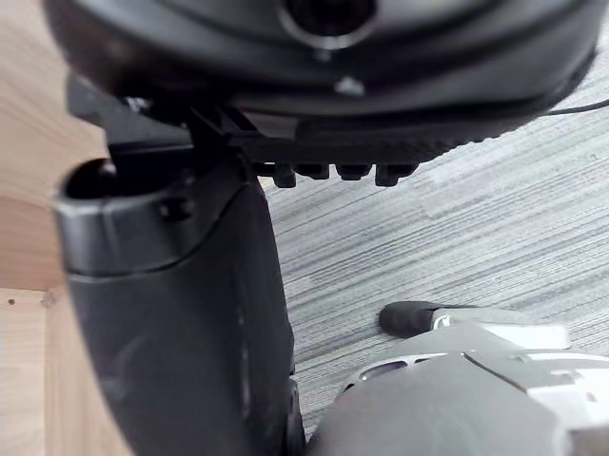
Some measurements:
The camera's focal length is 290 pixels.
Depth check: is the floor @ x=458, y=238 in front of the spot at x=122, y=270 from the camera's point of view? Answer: no
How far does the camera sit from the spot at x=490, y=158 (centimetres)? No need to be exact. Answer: around 57 cm
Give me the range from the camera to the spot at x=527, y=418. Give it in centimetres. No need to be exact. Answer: around 6 cm
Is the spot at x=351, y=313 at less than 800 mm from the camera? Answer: yes
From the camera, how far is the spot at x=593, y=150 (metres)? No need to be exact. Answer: around 0.52 m
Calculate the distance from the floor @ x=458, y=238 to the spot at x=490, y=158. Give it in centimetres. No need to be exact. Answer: around 18 cm
